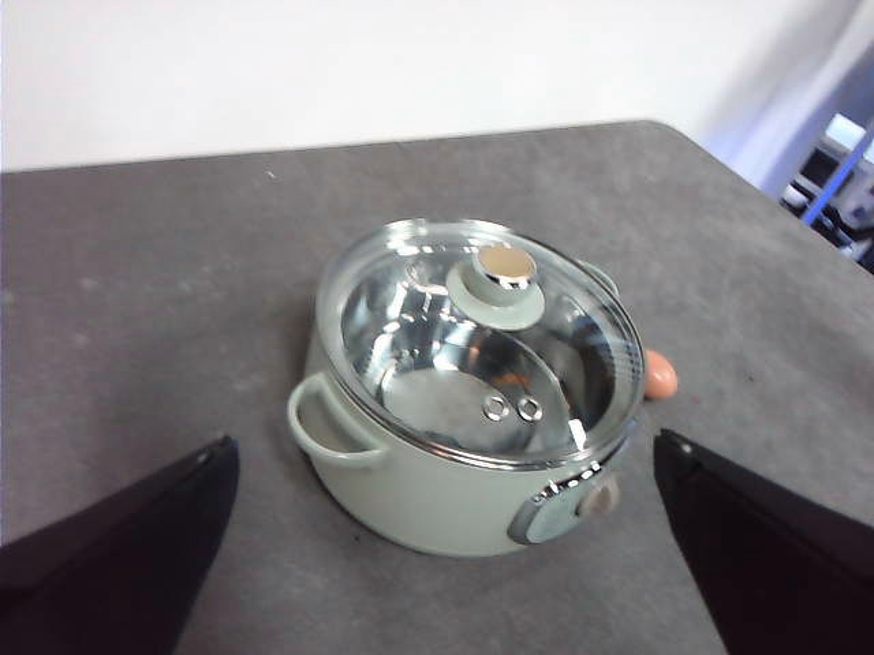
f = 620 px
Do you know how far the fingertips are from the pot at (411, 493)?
Roughly 0.26 m

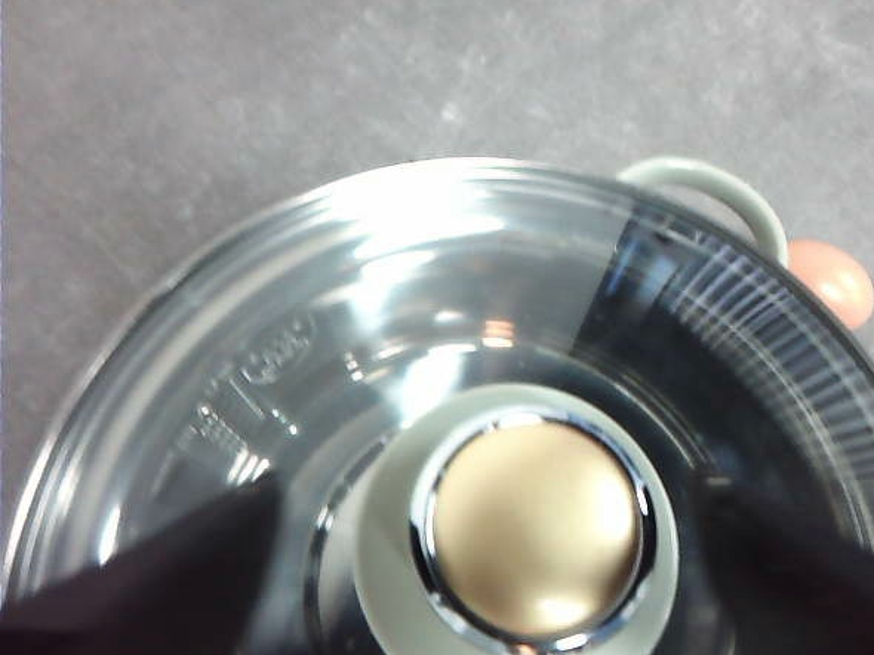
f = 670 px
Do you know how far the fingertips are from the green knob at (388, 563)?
Roughly 0.03 m

